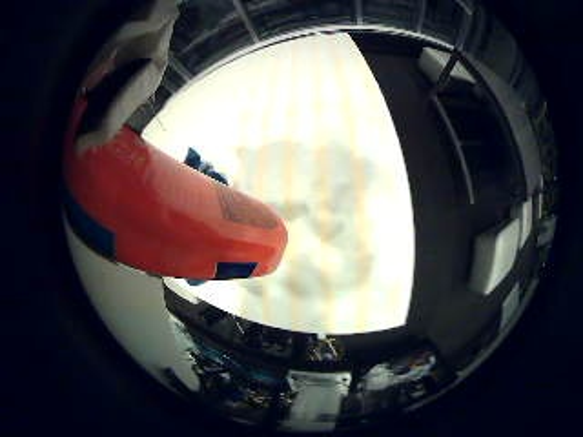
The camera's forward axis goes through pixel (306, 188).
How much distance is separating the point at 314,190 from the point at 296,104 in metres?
0.221

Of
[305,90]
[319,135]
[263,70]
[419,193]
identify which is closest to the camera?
[319,135]

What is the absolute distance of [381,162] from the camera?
0.815 feet

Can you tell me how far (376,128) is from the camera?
26.7 centimetres

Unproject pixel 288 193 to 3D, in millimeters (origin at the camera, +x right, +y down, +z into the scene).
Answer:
(-39, 25, 269)

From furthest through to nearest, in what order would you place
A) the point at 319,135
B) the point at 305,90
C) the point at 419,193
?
the point at 419,193 → the point at 305,90 → the point at 319,135

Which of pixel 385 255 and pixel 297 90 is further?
pixel 297 90

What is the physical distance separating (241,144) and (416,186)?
1049mm

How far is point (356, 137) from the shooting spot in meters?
0.270

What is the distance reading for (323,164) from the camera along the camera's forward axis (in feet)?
0.883

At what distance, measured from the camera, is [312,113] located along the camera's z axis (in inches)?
11.95

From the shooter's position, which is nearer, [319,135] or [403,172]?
[403,172]

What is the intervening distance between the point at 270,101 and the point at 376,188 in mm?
342

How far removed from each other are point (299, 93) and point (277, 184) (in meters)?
0.246

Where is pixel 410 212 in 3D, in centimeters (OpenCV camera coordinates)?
(18.9, 5.8, 21.7)

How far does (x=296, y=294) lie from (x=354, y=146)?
316 millimetres

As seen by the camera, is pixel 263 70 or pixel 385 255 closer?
pixel 385 255

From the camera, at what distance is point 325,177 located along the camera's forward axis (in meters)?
0.262

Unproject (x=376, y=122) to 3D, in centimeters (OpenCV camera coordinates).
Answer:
(14.7, -12.7, 26.9)

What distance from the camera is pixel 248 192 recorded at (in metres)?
0.289

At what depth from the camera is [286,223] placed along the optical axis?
0.846ft

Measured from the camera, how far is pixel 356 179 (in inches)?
9.88

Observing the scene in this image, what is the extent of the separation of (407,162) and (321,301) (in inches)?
39.65
